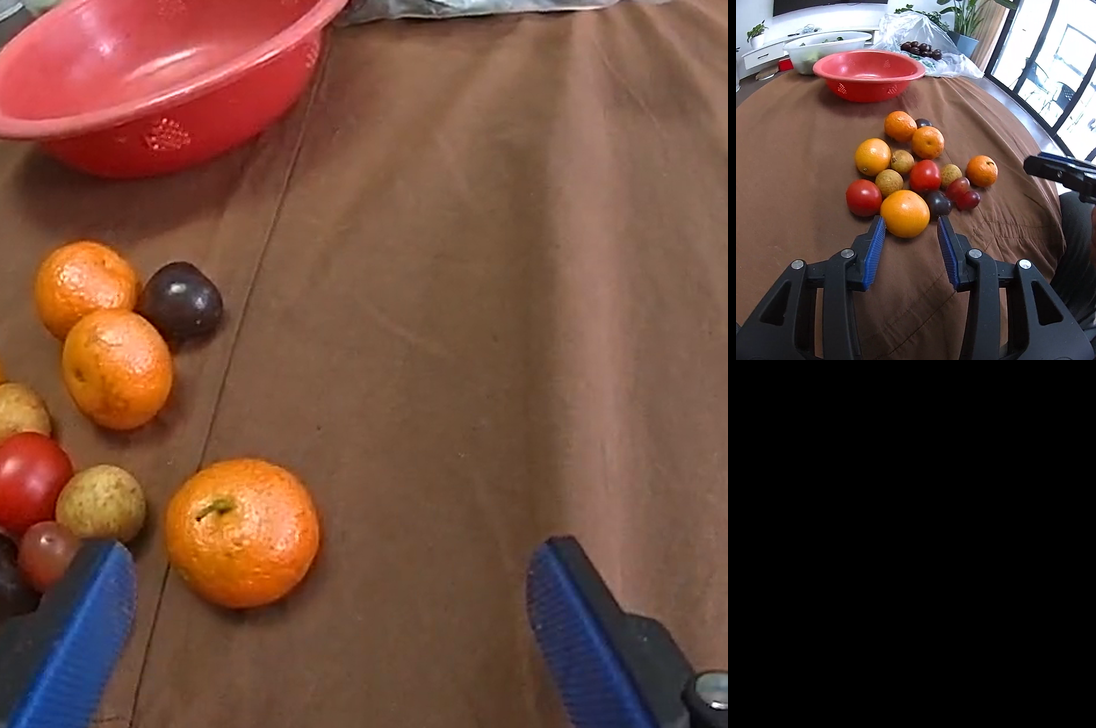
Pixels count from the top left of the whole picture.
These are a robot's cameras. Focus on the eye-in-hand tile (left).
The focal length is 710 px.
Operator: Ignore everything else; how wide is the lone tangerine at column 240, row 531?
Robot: 1.6 inches
